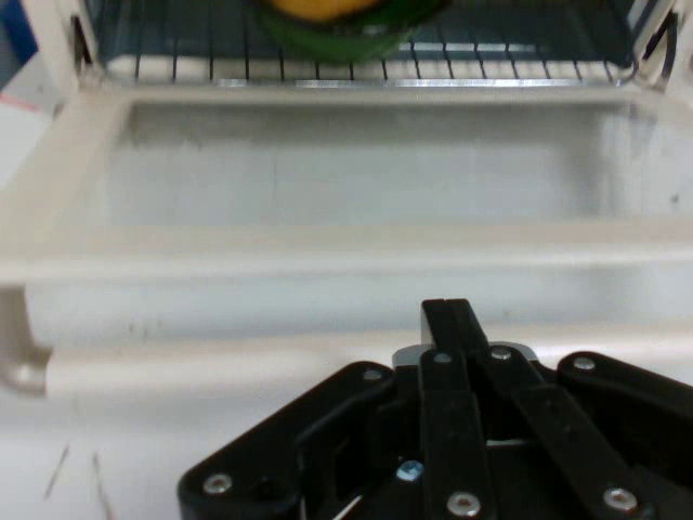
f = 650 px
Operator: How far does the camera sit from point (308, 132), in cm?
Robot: 49.8 cm
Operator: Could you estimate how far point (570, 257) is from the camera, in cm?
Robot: 26.8 cm
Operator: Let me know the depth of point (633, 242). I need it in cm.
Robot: 27.8 cm
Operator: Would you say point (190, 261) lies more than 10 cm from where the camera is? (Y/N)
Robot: Y
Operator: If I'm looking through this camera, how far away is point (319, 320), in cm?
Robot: 41.2 cm
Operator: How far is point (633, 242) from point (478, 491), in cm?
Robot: 21.2 cm
